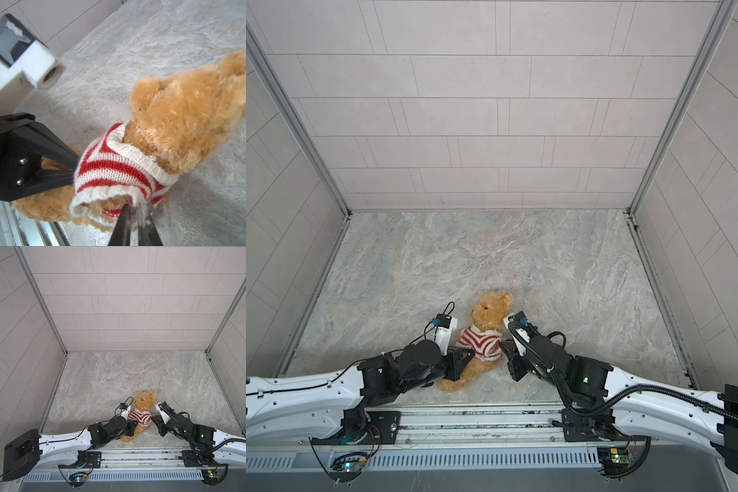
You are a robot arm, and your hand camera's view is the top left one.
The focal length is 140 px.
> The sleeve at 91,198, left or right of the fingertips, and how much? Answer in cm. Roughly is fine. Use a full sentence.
In the left-right direction, the sleeve at 91,198 is displaced from the claw by 3 centimeters to the left.
